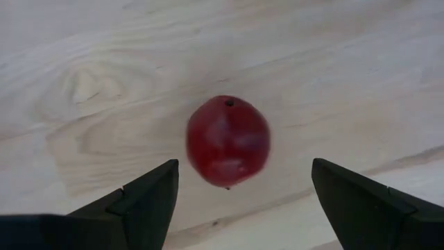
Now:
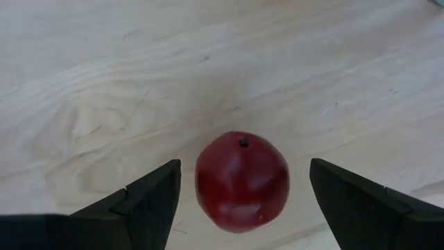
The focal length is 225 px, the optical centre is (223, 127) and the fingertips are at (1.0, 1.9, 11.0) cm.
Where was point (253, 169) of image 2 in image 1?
[237, 126]
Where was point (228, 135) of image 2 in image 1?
[216, 98]
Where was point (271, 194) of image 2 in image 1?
[254, 150]
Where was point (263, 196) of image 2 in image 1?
[246, 152]
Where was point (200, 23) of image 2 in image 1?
out of view
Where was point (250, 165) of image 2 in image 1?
[234, 123]
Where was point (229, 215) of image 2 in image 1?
[215, 169]
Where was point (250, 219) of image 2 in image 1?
[234, 171]
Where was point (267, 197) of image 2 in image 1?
[250, 153]
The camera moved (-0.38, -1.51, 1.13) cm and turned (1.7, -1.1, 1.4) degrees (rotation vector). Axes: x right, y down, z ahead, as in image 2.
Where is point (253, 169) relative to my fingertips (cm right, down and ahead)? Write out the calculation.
In image 1: (237, 126)
Lens distortion: small
Corrected for the turn = (237, 126) rotated by (-1.7, 1.1, -1.4) degrees = (241, 132)
Parallax in y = 132 − 169 = -37 px
Pixels from centre = 132 − 127 = 5 px
Depth = (focal length × move down − pixels from centre × move ahead) ÷ parallax = (225 × (-1.51) − 5 × 1.13) ÷ (-37) = (-339.75 − 5.65) ÷ (-37) = -345.4 ÷ (-37) = 9.3 cm
Right of the camera = (x − centre x) × depth ÷ focal length = (253 − 223) × 9.3 ÷ 225 = 1.2 cm
Down from the camera = (y − centre y) × depth ÷ focal length = (169 − 127) × 9.3 ÷ 225 = 1.7 cm
Offset = (right, down, depth) − fingertips = (1.2, 1.7, 9.3) − (1.0, 1.9, 11.0) = (0.2, -0.2, -1.7) cm
If I closed now, would that point be between the fingertips? yes
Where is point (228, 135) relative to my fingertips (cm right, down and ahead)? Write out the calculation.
In image 1: (216, 98)
Lens distortion: small
Corrected for the turn = (216, 98) rotated by (-1.7, 1.1, -1.4) degrees = (220, 105)
Parallax in y = 105 − 135 = -30 px
Pixels from centre = 105 − 127 = -22 px
Depth = (focal length × move down − pixels from centre × move ahead) ÷ parallax = (225 × (-1.51) − (-22) × 1.13) ÷ (-30) = (-339.75 − (-24.86)) ÷ (-30) = -314.89 ÷ (-30) = 10.5 cm
Right of the camera = (x − centre x) × depth ÷ focal length = (228 − 223) × 10.5 ÷ 225 = 0.2 cm
Down from the camera = (y − centre y) × depth ÷ focal length = (135 − 127) × 10.5 ÷ 225 = 0.4 cm
Offset = (right, down, depth) − fingertips = (0.2, 0.4, 10.5) − (1.0, 1.9, 11.0) = (-0.8, -1.5, -0.5) cm
If I closed now, would that point be between the fingertips? maybe
